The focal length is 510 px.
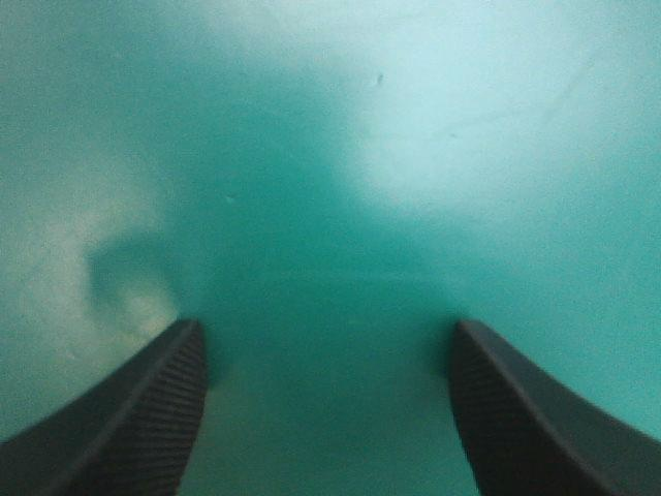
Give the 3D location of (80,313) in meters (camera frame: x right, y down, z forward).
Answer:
(-0.054, 0.020, 0.114)

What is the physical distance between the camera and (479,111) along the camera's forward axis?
10.6 centimetres

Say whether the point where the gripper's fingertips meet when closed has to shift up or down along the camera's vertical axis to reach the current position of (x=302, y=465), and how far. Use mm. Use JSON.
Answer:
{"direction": "down", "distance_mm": 29}

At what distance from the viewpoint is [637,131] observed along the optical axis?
0.108 meters

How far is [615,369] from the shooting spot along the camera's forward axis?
0.409 ft

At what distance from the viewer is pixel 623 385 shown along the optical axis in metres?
0.126

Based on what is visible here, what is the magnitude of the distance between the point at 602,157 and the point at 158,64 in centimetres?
9.4

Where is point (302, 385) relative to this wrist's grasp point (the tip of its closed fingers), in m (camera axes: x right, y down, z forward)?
(-0.007, 0.007, 0.001)

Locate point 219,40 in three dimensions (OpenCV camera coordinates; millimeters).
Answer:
(-21, -35, 100)

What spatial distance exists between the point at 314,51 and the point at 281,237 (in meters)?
0.039

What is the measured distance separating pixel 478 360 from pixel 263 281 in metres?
0.048

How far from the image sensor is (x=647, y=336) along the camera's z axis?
4.82 inches

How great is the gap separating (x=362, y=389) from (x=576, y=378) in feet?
0.171

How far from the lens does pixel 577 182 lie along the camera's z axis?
11.1 centimetres

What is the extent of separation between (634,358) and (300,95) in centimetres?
10.1

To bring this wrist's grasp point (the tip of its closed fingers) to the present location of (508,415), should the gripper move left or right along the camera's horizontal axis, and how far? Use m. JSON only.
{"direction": "right", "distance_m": 0.030}

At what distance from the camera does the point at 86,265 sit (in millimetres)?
111

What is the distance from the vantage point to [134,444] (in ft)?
0.266

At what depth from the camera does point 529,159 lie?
0.109m

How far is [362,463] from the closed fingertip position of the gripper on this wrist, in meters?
0.031

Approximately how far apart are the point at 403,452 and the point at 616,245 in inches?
2.77

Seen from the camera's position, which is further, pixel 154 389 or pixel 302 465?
pixel 302 465

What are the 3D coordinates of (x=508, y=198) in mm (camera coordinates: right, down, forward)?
(40, -5, 111)
